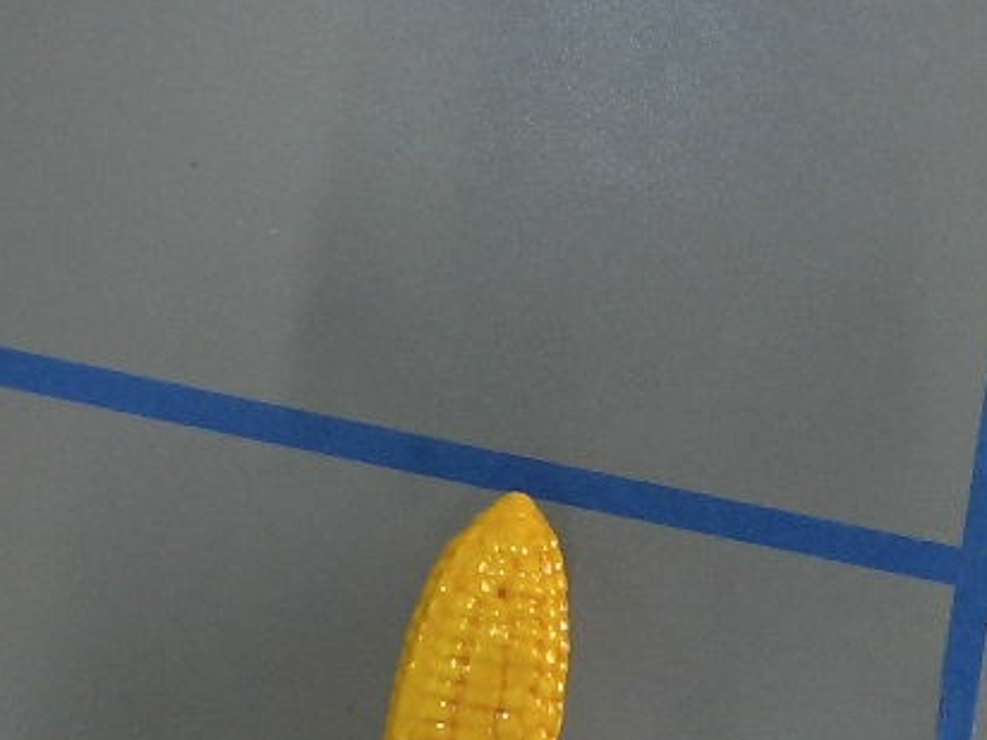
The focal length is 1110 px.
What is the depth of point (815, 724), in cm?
28.2
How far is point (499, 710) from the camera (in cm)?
24.5
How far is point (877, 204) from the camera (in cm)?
30.0
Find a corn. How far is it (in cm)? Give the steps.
Position in the image: (477, 710)
Edge pixels: (398, 676), (561, 701)
Size in the image = √((561 − 398)² + (701 − 676)²) = 165 px
Real size ≈ 3.7 cm
Distance from the camera = focal length × real size / size in the image = 1110 × 3.7 / 165 = 24.9 cm
